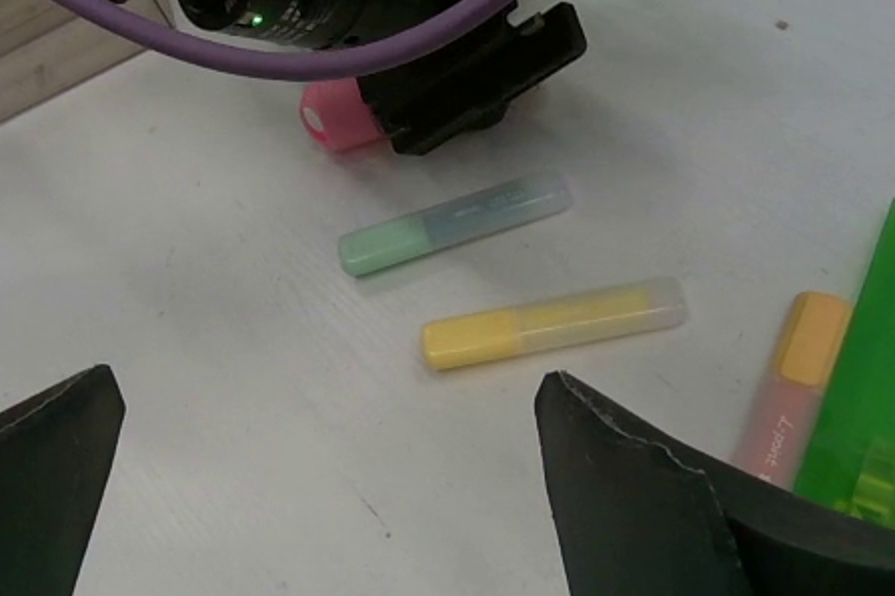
If you traced a finger across the picture starting from its left side, would it hit the yellow highlighter at (647, 307) after the orange highlighter at (785, 413)?
[A] yes
[B] no
Answer:
[B] no
If the yellow highlighter at (647, 307) were stacked directly on top of the orange highlighter at (785, 413), which way would the yellow highlighter at (647, 307) have to shift sideways in the image: right or left?
[A] right
[B] left
Answer:
[A] right
With a gradient filter shading the upper part of the frame, which of the orange highlighter at (785, 413) or the yellow highlighter at (647, 307) receives heavier shading?
[A] the orange highlighter
[B] the yellow highlighter
Answer:
[B] the yellow highlighter
